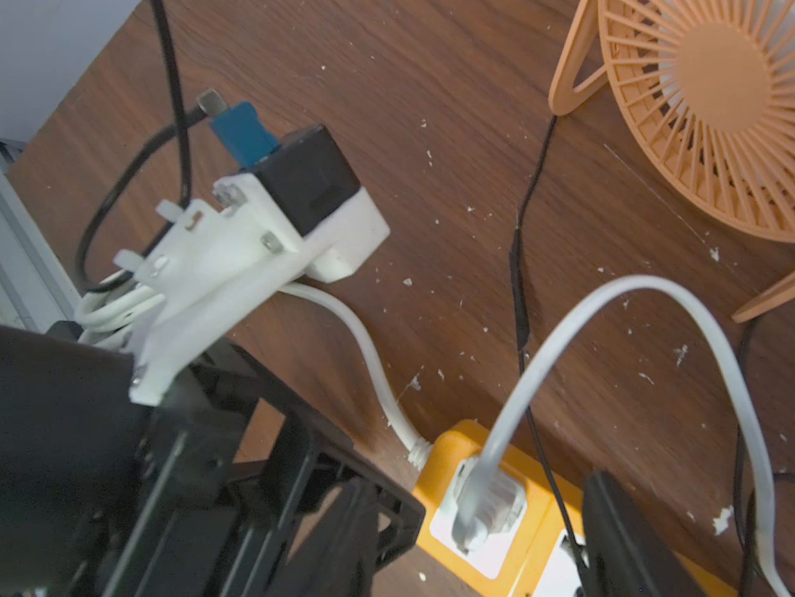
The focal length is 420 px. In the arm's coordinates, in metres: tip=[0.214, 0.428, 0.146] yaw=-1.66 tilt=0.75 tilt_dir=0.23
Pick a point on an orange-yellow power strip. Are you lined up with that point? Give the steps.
Orange-yellow power strip: pixel (523, 573)
Spot straight below the gripper: (526, 431)
Gap right in the picture ≈ 0.000 m
Gap up in the picture ≈ -0.047 m
Picture right, in the arm's axes = (cos(yaw), sin(yaw)) = (cos(-1.66), sin(-1.66)) = (-0.089, -0.996)
Picture up, in the arm's axes = (-sin(yaw), cos(yaw)) = (0.996, -0.089)
Move = gap right × picture right + gap up × picture up = 0.000 × (-0.089, -0.996) + (-0.047) × (0.996, -0.089) = (-0.047, 0.004) m
Target = tip + move = (0.214, 0.428) + (-0.047, 0.004) = (0.167, 0.432) m
Distance to move = √((-0.047)² + 0.004²) = 0.047 m
Lined up (within 0.02 m)? 0.047 ≥ 0.02, so no
